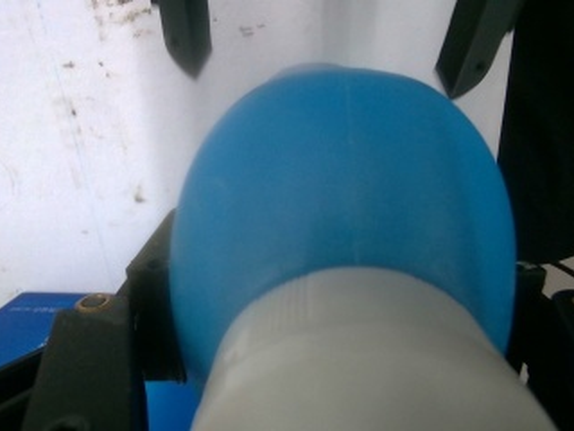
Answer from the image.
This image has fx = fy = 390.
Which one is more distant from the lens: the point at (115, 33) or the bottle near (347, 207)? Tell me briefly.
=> It's the point at (115, 33).
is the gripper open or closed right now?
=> open, finger tips are apart
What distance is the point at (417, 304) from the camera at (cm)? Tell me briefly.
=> I'd say 6.3 centimeters.
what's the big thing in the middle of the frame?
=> looks like a blue plastic bottle with a whitish top
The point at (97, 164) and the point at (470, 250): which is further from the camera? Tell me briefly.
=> The farther one is the point at (97, 164).
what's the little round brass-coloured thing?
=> a screw or pivot pin on the gripper
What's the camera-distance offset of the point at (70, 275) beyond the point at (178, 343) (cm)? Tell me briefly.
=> My estimate is 23.1 centimeters.
